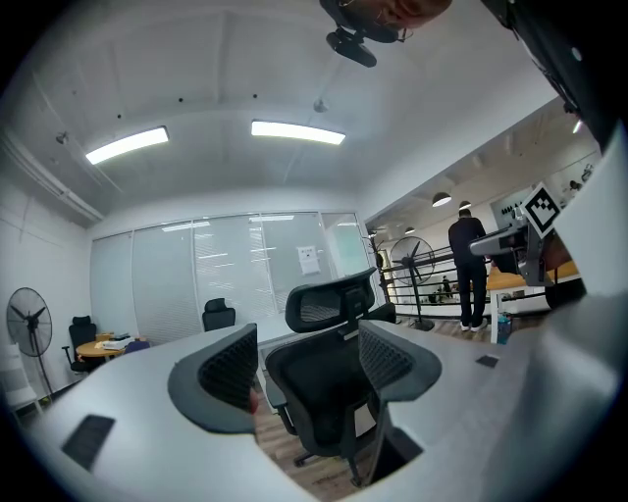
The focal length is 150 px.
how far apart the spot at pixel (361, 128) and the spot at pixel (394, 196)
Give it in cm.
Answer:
134.1 centimeters.
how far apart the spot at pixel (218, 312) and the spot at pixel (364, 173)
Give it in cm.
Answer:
360.2 centimeters.
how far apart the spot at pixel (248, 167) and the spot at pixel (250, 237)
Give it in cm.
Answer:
131.6 centimeters.
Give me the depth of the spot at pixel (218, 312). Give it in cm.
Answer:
149.6 centimeters.
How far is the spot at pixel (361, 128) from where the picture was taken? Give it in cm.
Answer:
205.6 centimeters.
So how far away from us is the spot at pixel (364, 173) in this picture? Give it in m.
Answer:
2.936 meters.
